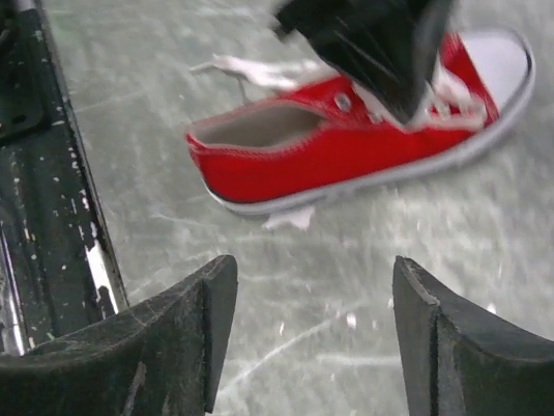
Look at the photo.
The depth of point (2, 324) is 31.4 centimeters.
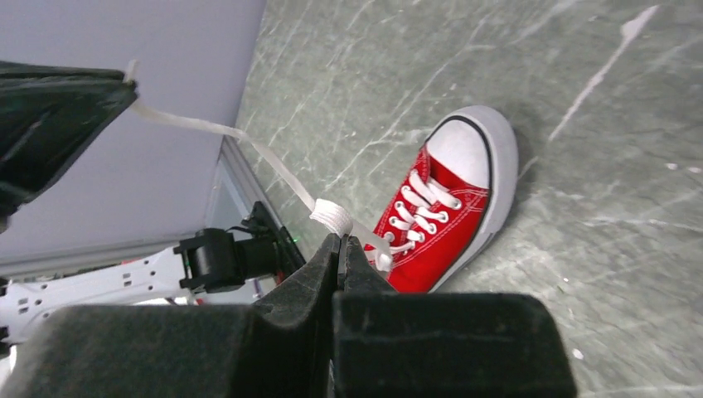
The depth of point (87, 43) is 50.9 centimeters.
